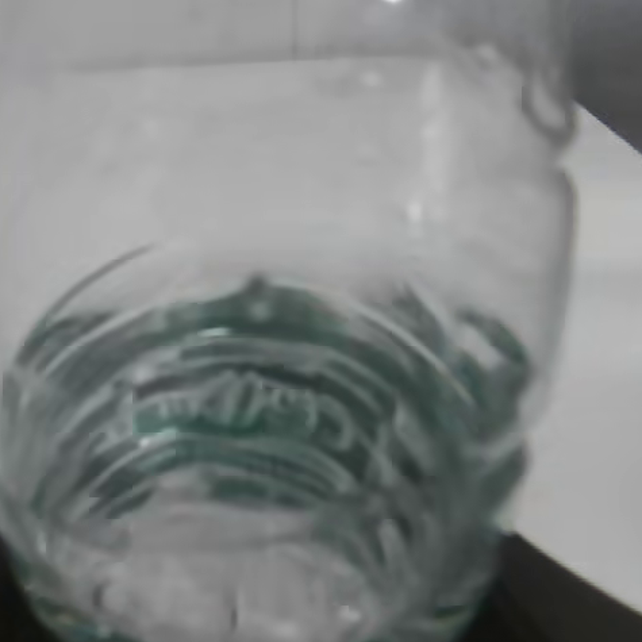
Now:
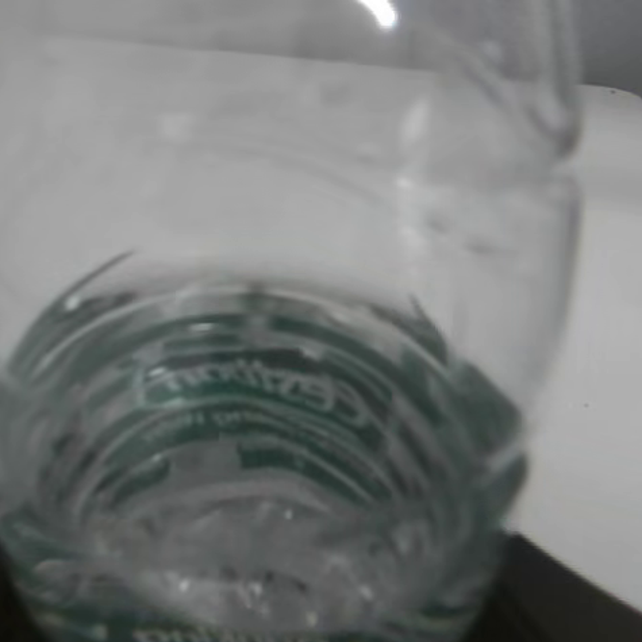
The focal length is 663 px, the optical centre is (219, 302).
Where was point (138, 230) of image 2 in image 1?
[80, 297]
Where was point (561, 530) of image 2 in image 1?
[579, 552]
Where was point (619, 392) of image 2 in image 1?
[593, 384]
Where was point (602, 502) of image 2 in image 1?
[608, 511]
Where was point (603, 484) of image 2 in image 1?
[605, 491]
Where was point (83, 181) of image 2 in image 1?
[8, 252]
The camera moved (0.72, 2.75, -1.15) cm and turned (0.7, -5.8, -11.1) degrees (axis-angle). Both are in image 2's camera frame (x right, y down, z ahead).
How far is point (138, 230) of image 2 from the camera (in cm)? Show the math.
Match in image 1: (80, 297)
Lens distortion: small
With the camera's turn undone = (80, 297) rotated by (-0.7, 5.8, 11.1) degrees = (151, 285)
Shift in y = 285 - 230 = 55 px
Pixels from centre = 285 - 302 = -17 px
Depth = (focal length × move down - pixels from centre × move ahead) / shift = (663 × 2.75 - (-17) × (-1.15)) / 55 = (1823.25 - 19.55) / 55 = 1803.7 / 55 = 32.8 cm
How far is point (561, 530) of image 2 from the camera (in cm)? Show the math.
Match in image 1: (579, 552)
Lens distortion: small
With the camera's turn undone = (579, 552) rotated by (-0.7, 5.8, 11.1) degrees = (612, 652)
Shift in y = 652 - 530 = 122 px
Pixels from centre = 652 - 302 = 350 px
Depth = (focal length × move down - pixels from centre × move ahead) / shift = (663 × 2.75 - 350 × (-1.15)) / 122 = (1823.25 - (-402.5)) / 122 = 2225.75 / 122 = 18.2 cm
